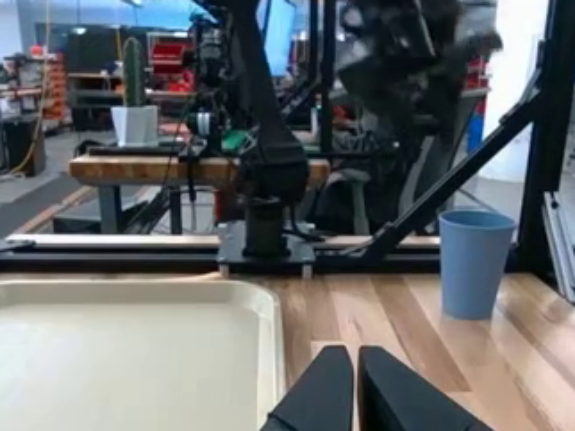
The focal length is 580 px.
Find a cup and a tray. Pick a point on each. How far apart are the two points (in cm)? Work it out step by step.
Cup: at (475, 231), depth ≈ 60.3 cm
Tray: at (50, 383), depth ≈ 48.4 cm
Gap in the image plane ≈ 41.2 cm
Depth gap = 60.3 - 48.4 = 11.9 cm
Straight-line distance = √(gap in the image plane² + depth gap²) = √(41.2² + 11.9²) = 42.9 cm
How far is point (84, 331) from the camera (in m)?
0.580
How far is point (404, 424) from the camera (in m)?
0.074
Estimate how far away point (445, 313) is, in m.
0.649
